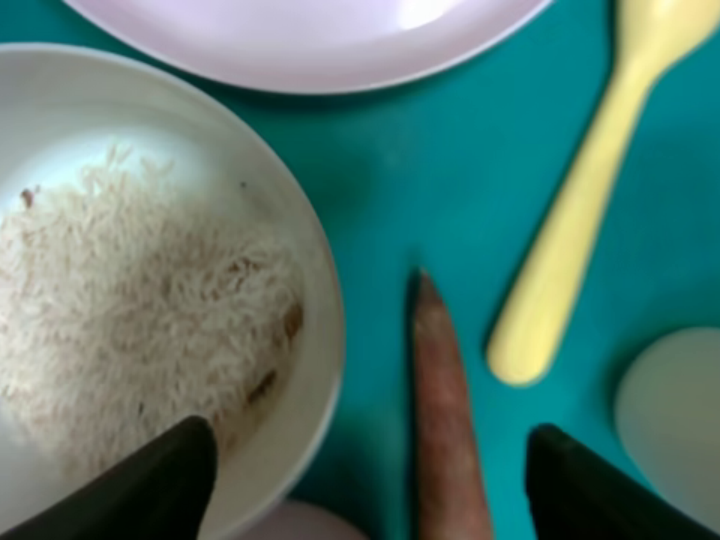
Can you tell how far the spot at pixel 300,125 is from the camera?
Approximately 150 mm
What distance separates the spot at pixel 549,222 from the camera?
Approximately 155 mm
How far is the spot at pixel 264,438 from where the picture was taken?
Approximately 143 mm
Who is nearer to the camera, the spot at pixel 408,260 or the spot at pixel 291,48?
The spot at pixel 291,48
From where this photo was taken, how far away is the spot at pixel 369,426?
Approximately 169 mm
